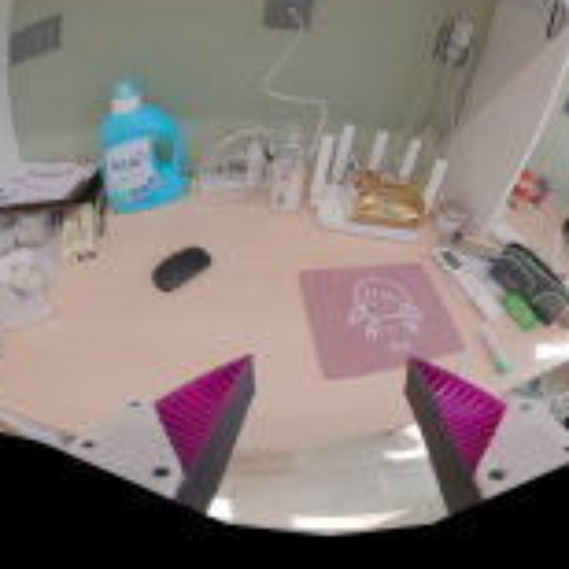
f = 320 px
I'd like the distance from the camera to the point at 363,482. Answer: 98.3 centimetres
Guess how far the blue bottle at 142,153 is from the lens. Answer: 54.2 centimetres
What's the depth of the wall socket at 290,5 in this frame? Answer: 43.6 centimetres
Estimate depth: the point at 434,249. Answer: 65.4 centimetres
Given 20 centimetres, is the point at 175,9 nearer the camera than that? (Y/N) Answer: N
In terms of distance to the camera, which is greater: the light desk at 267,386 or the point at 145,408? Answer: the light desk at 267,386
